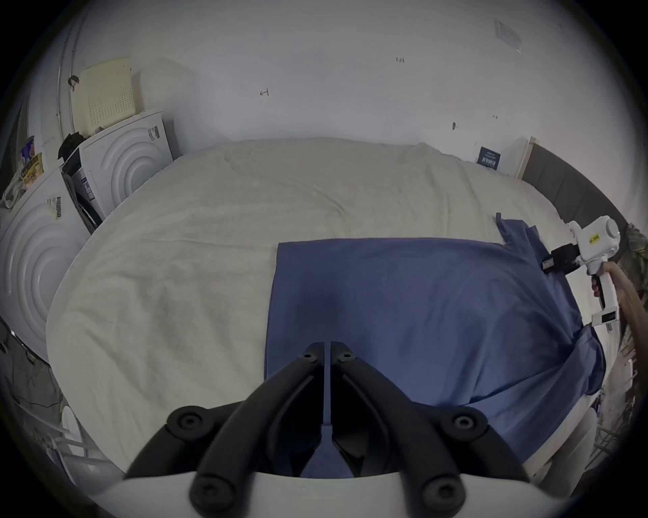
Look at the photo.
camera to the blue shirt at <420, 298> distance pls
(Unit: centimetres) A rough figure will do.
Around 21 cm

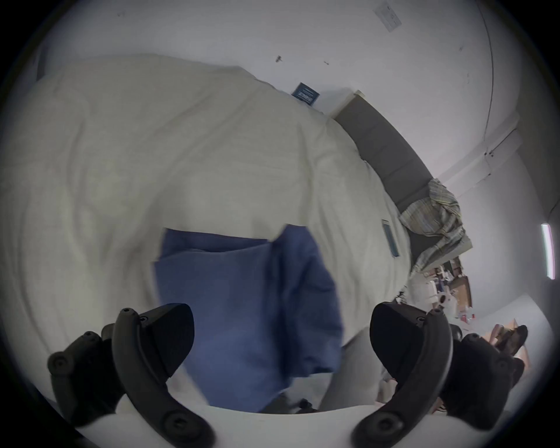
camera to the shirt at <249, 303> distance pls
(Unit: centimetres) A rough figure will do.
Around 20 cm

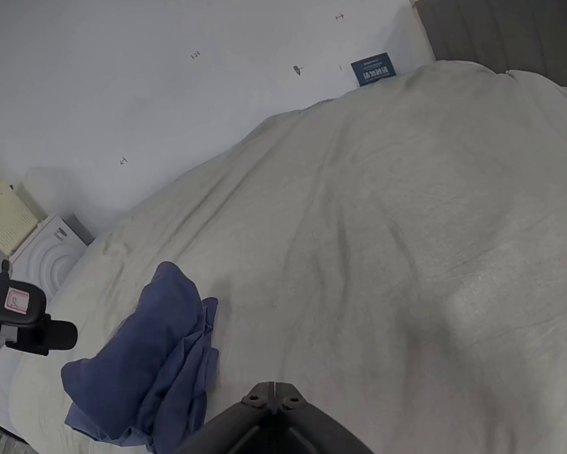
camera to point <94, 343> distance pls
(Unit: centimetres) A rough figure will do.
Around 36 cm

